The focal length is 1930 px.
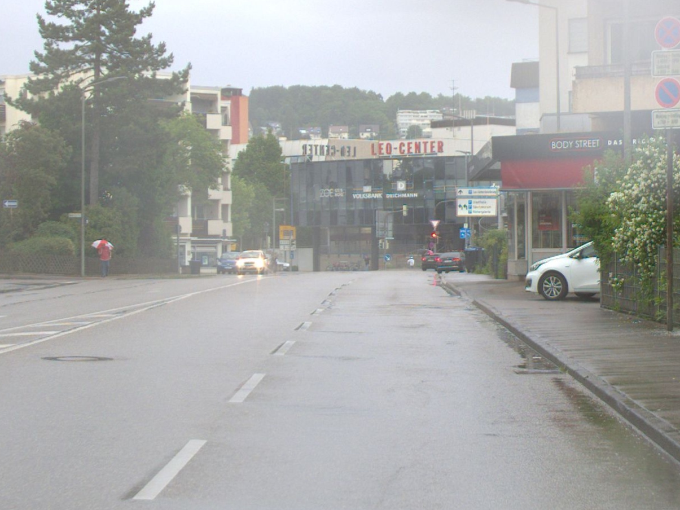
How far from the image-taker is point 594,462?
12.7 m

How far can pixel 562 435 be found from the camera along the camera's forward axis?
1385cm

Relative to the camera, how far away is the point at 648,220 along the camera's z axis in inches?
1144

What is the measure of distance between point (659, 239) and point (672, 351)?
704 centimetres

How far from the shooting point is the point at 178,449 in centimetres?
1276

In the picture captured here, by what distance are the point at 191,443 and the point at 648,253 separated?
17.4 metres

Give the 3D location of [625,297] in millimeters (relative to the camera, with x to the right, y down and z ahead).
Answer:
(5029, 740, 34058)

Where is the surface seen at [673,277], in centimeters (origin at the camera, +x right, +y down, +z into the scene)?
(484, 33, 2803)

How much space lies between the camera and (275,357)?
21.5m

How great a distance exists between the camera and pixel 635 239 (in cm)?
3002

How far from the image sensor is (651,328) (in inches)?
1029

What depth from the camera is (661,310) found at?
29190mm

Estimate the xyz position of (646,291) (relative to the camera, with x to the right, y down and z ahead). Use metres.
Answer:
(4.95, 0.59, 31.11)

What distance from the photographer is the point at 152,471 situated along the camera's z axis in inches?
452
